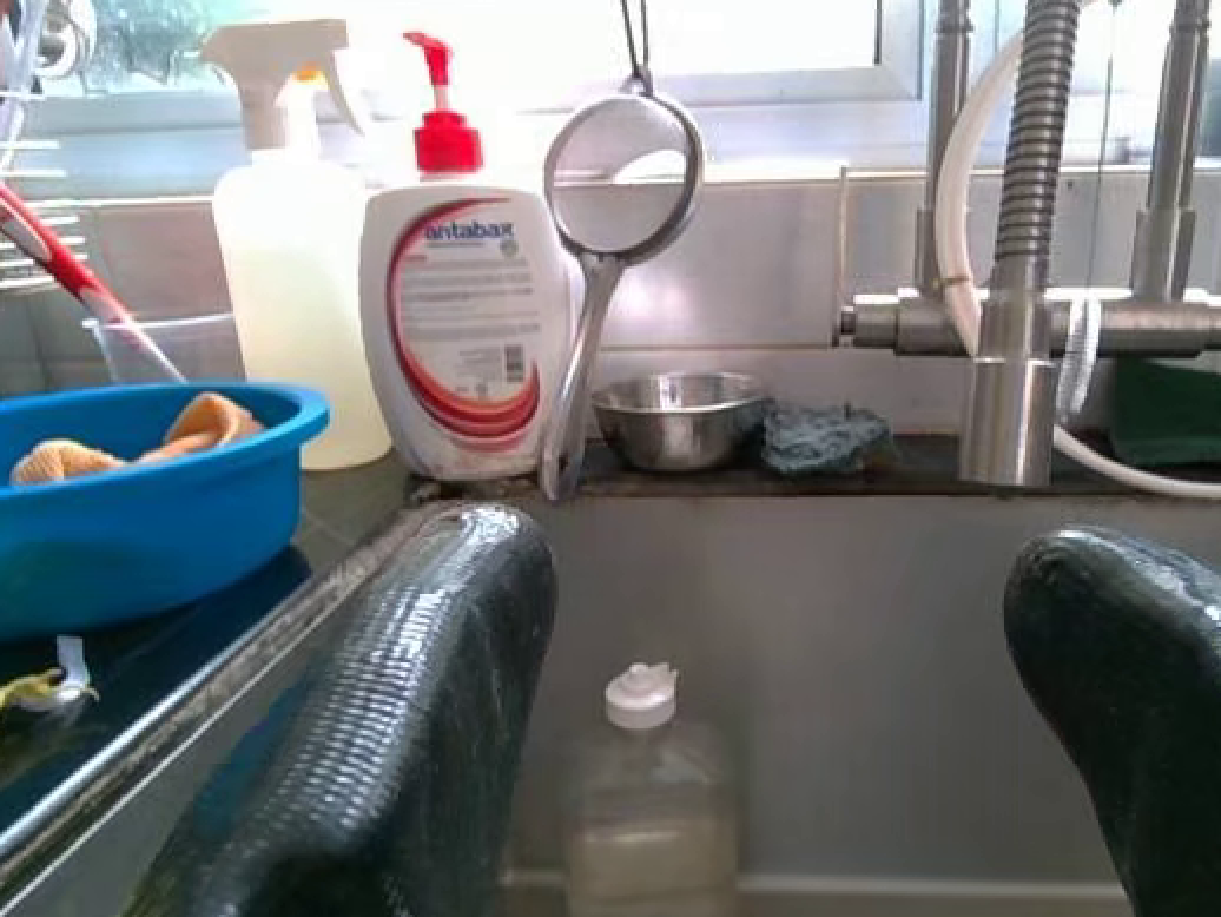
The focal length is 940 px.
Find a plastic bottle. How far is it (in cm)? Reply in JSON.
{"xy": [463, 265], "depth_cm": 40.4}
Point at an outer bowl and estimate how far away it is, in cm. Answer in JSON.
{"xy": [670, 423], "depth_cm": 41.9}
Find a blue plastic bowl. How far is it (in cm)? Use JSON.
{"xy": [90, 552], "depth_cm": 27.0}
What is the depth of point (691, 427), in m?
0.419
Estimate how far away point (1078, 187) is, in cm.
42.4
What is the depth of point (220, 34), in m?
0.413
